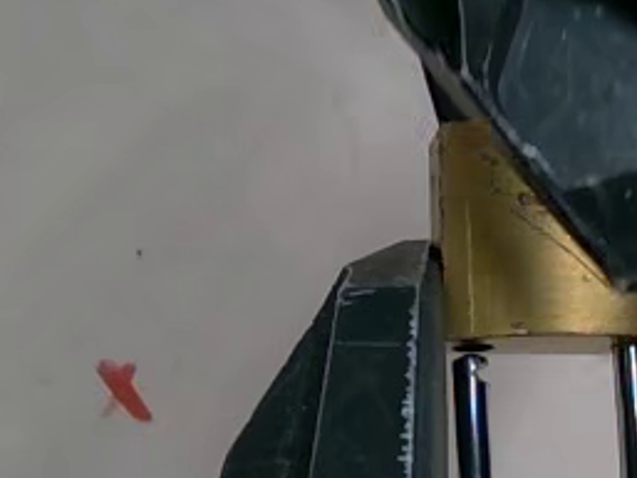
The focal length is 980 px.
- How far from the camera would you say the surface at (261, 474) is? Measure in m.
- The depth is 0.069 m.
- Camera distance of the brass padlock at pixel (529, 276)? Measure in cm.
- 9.9 cm or so.
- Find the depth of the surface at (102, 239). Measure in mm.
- Roughly 229 mm.
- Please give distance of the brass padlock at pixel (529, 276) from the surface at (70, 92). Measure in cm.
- roughly 16.8 cm
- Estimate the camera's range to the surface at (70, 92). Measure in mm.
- About 243 mm.
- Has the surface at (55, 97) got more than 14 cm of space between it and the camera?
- Yes.
